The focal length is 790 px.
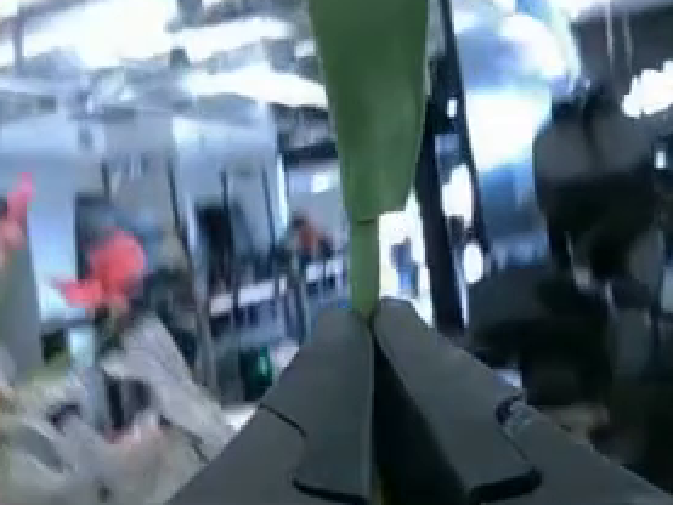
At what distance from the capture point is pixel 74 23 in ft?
13.032

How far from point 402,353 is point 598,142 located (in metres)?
0.335

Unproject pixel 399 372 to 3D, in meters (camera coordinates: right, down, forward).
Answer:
(0.006, 0.012, 0.084)

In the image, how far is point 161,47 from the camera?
4279 millimetres

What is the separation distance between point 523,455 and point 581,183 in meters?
0.348

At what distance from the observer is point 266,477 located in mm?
61

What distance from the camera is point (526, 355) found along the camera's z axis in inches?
15.39

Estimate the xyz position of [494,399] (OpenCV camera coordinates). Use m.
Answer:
(0.015, 0.014, 0.076)

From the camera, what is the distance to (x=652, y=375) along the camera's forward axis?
360 millimetres

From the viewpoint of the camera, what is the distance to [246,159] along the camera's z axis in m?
4.529

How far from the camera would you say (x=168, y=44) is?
4.300m

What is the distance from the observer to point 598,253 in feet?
1.321

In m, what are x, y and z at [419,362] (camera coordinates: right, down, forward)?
(0.009, 0.012, 0.085)

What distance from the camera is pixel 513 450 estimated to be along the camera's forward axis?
0.216ft

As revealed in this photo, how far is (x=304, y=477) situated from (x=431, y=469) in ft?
0.049

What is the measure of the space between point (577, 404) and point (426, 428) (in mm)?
333

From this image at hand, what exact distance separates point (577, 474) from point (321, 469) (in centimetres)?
2.0
